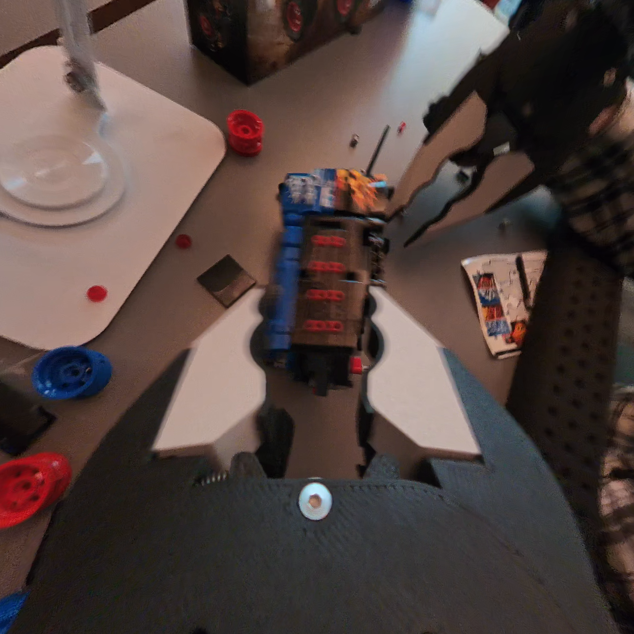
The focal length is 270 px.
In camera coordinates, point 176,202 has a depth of 0.22 m.
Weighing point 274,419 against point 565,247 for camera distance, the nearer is point 274,419.
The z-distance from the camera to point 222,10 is 0.22 m.
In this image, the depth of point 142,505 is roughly 0.05 m.
